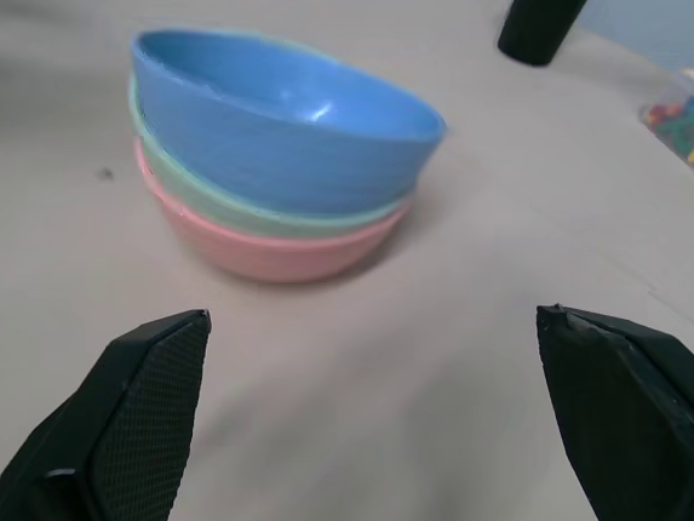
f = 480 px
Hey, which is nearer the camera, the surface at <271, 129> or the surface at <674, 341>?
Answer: The surface at <674, 341> is closer.
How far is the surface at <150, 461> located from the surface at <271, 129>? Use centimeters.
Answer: About 11.8cm, straight-line.
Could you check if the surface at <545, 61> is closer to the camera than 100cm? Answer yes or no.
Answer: Yes
